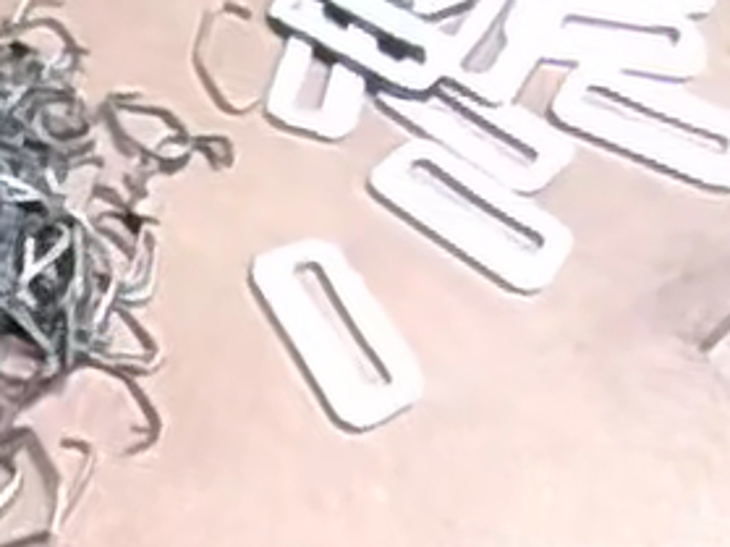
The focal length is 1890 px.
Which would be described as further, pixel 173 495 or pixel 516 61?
pixel 516 61

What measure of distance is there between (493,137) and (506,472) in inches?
4.41

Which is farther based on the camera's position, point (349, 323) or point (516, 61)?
point (516, 61)

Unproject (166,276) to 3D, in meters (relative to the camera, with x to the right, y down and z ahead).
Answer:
(-0.056, 0.001, 0.530)

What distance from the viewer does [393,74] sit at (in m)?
0.578

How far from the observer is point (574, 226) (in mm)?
551

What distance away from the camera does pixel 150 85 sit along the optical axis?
1.869 ft

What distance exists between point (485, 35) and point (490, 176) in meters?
0.054

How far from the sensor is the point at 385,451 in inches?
19.92

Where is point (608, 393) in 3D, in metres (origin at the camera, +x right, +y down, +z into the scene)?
(0.066, 0.033, 0.521)

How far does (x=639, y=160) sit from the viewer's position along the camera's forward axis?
56.7cm

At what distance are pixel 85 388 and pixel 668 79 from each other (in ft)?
0.682

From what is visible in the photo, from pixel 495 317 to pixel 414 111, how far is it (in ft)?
0.252

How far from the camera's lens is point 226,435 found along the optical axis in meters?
0.506

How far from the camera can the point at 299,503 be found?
0.497m

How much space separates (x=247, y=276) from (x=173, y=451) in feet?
0.195

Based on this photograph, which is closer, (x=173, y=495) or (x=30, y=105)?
(x=173, y=495)

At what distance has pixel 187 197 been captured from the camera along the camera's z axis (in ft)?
1.796

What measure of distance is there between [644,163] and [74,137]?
0.169 metres

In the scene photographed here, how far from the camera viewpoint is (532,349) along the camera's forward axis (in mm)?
527

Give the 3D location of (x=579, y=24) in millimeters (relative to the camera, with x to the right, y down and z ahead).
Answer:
(67, -78, 596)
